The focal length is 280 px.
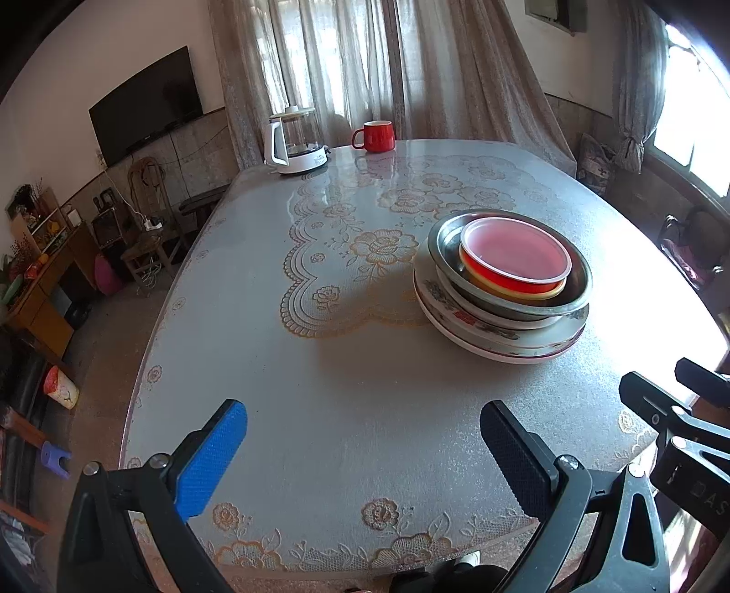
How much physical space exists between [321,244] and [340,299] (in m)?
0.123

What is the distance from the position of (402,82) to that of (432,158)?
51.03 inches

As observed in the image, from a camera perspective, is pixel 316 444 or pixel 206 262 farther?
pixel 206 262

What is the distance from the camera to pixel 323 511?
0.172 m

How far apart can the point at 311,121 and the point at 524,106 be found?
1717 mm

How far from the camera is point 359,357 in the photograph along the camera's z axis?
0.261m

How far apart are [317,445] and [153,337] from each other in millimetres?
281

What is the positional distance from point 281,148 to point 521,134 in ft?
5.607

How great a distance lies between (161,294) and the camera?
5.580ft

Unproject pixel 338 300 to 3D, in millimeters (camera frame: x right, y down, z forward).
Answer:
(-27, -20, 312)

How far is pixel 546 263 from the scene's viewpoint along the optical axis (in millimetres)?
242

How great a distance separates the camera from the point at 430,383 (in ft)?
0.770

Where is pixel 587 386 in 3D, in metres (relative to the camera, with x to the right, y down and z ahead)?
(0.221, 0.066, 0.205)

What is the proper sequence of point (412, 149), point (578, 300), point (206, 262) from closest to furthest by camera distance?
point (578, 300), point (206, 262), point (412, 149)

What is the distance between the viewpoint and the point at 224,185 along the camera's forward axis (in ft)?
5.658

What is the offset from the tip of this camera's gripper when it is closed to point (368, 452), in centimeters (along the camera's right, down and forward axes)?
(0.5, 6.9, 7.0)

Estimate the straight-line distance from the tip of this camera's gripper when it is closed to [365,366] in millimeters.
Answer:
123

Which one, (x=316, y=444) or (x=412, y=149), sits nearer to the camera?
(x=316, y=444)

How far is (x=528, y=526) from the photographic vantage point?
0.140m

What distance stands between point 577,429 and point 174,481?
0.280 meters

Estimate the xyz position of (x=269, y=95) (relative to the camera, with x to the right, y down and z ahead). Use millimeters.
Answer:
(-603, -1444, 1312)

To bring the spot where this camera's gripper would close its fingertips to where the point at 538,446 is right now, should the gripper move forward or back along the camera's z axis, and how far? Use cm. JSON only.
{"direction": "back", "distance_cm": 6.0}

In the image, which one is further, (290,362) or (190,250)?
(190,250)

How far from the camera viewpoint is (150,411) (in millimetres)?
233

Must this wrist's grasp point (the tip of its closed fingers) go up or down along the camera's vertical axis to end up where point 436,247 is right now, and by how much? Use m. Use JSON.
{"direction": "up", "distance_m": 0.100}

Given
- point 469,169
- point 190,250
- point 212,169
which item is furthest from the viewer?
point 212,169

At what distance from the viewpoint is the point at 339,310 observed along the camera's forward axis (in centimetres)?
30.2
